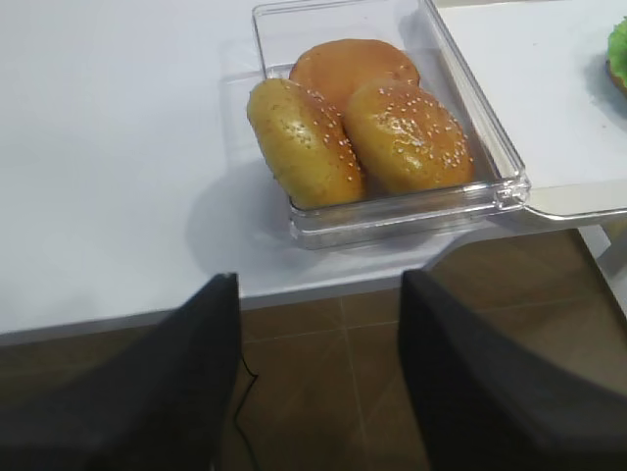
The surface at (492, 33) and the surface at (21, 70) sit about 0.388m from each other.
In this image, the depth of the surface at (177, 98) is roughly 0.369m.
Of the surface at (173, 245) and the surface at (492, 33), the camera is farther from the surface at (492, 33).
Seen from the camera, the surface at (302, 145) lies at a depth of 0.235m.
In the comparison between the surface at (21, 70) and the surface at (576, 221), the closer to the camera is the surface at (576, 221).
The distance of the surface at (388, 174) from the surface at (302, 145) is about 0.050m.
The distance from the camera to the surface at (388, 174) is 0.253m.
